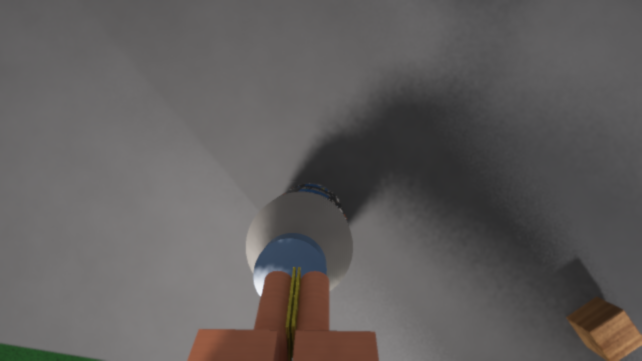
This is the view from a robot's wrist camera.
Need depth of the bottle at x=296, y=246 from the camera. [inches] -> roughly 6.2in
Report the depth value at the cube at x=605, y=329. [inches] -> roughly 11.8in
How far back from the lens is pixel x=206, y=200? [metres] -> roughly 0.333m
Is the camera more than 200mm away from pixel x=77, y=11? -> yep
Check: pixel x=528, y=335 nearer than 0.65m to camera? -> yep
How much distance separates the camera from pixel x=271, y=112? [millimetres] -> roughly 329mm
